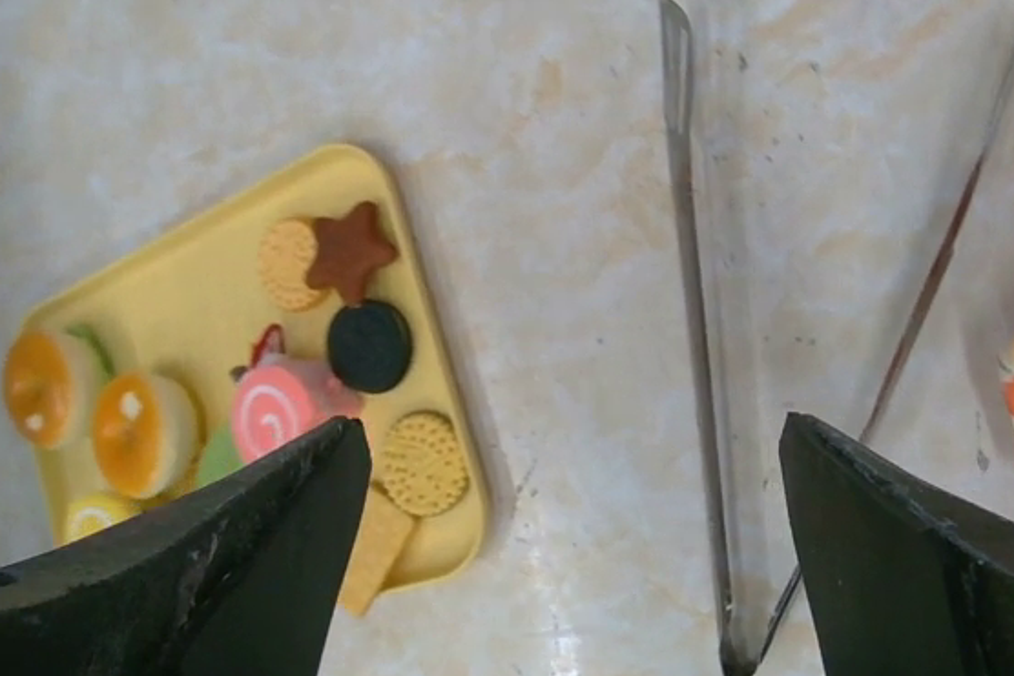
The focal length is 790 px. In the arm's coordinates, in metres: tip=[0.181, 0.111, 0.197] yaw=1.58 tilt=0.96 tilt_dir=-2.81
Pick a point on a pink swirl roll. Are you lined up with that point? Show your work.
Pink swirl roll: pixel (289, 398)
Going straight down, the gripper lands at: (770, 384)
Error right in the picture ≈ -0.220 m
Error up in the picture ≈ -0.012 m
Picture right, in the arm's axes = (cos(yaw), sin(yaw)) = (cos(1.58), sin(1.58)) = (-0.009, 1.000)
Picture up, in the arm's axes = (-sin(yaw), cos(yaw)) = (-1.000, -0.009)
Move = error right · picture right + error up · picture up = -0.220 · (-0.009, 1.000) + (-0.012) · (-1.000, -0.009) = (0.014, -0.220) m
Goal = tip + move = (0.181, 0.111) + (0.014, -0.220) = (0.195, -0.109) m
Distance to move = √(0.014² + (-0.220)²) = 0.220 m
Lined up (within 0.02 m)? 0.220 ≥ 0.02, so no
